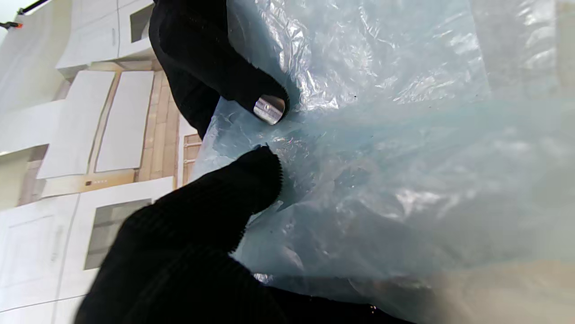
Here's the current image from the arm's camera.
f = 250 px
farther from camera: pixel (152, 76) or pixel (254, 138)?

pixel (152, 76)

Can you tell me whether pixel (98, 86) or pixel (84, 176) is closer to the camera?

pixel (84, 176)

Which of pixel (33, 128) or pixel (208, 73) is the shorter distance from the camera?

pixel (208, 73)

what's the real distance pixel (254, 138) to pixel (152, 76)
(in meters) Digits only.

0.745

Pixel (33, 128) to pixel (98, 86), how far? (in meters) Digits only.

0.197

